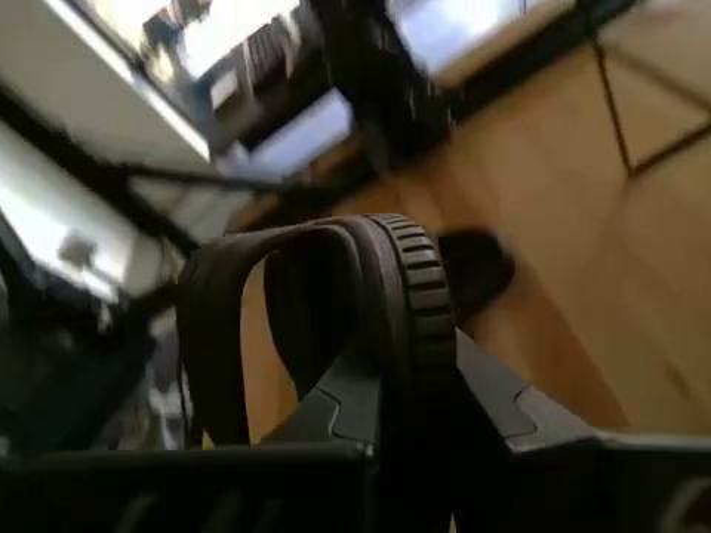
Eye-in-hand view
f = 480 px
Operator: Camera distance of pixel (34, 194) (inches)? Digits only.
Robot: 86.6
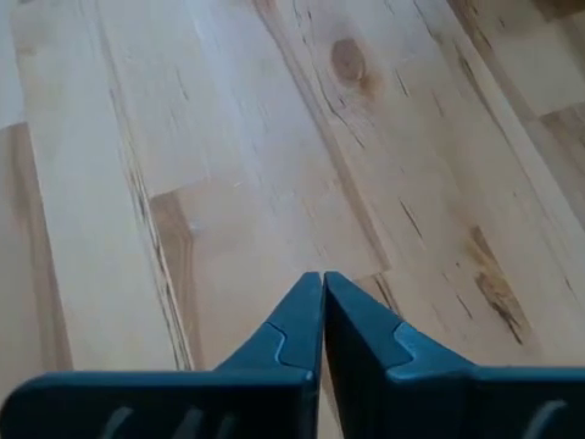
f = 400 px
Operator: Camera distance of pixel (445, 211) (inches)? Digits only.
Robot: 6.9
